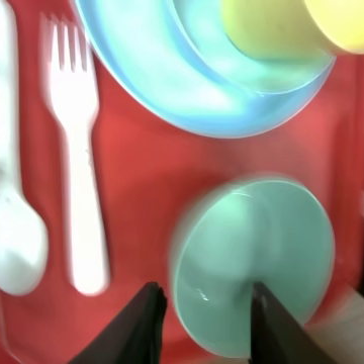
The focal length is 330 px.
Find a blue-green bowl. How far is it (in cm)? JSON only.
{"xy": [268, 264], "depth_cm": 25.4}
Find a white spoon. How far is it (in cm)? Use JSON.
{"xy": [0, 203], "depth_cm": 18.0}
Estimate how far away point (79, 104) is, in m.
0.192
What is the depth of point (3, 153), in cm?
17.6
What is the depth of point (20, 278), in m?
0.190
